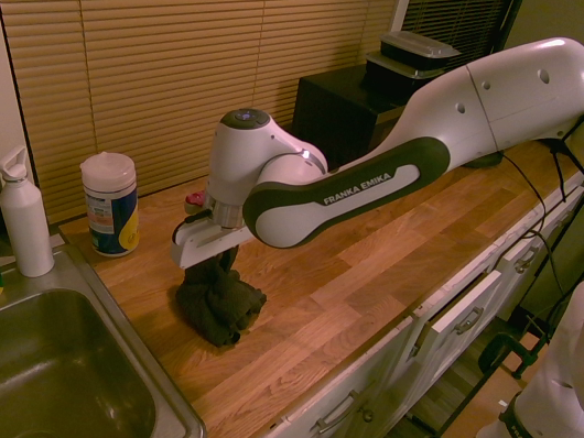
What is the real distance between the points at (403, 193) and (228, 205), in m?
0.258
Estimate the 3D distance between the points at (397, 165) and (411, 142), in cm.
3.0
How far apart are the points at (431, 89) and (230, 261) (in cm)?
45.0
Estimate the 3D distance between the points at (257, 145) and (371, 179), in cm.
17.0
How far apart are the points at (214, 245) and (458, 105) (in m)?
0.417
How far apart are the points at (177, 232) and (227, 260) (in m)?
0.156
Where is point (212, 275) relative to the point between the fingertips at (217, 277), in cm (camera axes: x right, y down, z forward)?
-1.0, -0.8, -1.9
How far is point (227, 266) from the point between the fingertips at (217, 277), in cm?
3.9
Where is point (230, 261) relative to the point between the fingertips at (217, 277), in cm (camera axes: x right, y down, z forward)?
2.5, -3.6, -2.8
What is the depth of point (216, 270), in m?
0.795
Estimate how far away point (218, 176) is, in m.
0.650
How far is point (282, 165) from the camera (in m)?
0.600
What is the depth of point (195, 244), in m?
0.697
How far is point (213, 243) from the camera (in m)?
0.726
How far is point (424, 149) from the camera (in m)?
0.487
